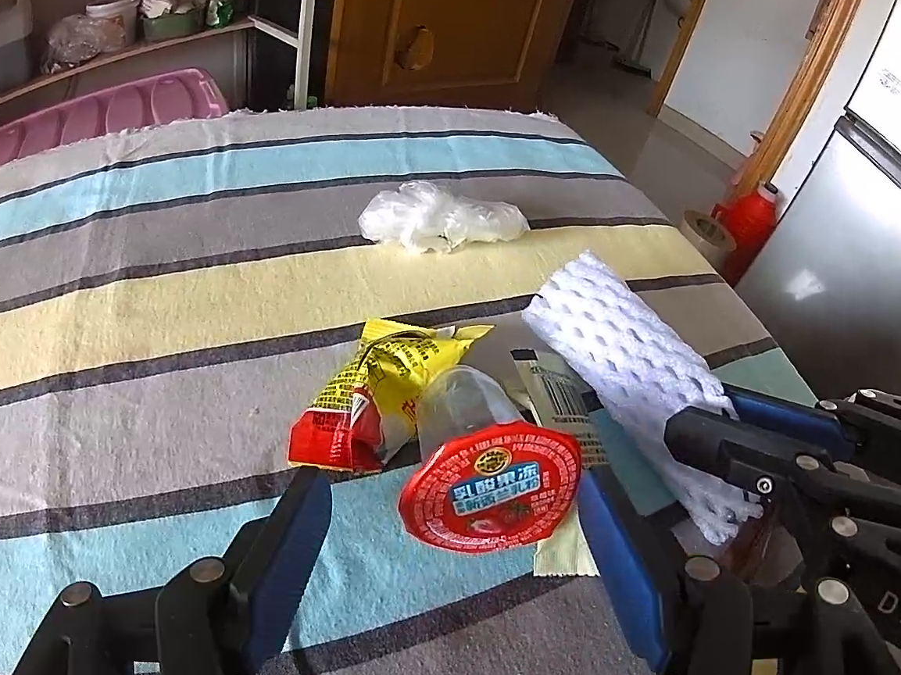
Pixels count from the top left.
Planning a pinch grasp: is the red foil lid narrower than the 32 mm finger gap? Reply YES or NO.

NO

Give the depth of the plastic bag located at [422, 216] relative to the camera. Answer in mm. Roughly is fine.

191 mm

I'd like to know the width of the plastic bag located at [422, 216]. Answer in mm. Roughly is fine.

26 mm

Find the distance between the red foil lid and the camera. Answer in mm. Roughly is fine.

111 mm

